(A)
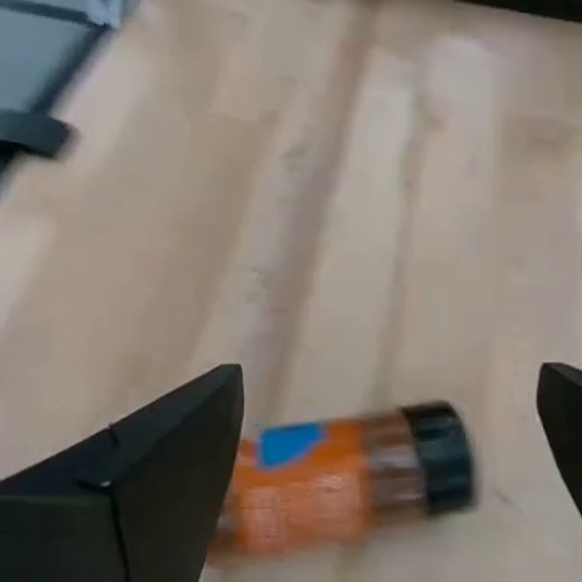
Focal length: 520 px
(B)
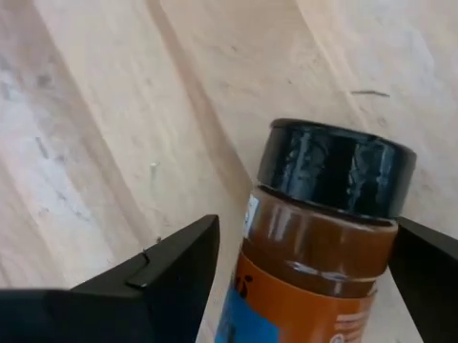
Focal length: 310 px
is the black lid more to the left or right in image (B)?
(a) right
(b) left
a
